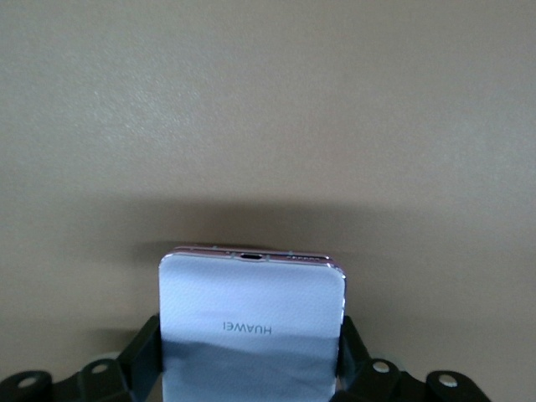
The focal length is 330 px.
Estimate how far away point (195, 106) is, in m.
0.142
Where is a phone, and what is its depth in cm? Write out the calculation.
Pixel: (252, 317)
Endpoints: (161, 323), (341, 323)
Size in the image = 341 − 161 = 180 px
True size ≈ 7.4 cm
Distance from the camera = focal length × true size / size in the image = 330 × 7.4 / 180 = 13.6 cm
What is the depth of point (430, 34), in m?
0.152
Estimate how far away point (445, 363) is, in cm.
17.5
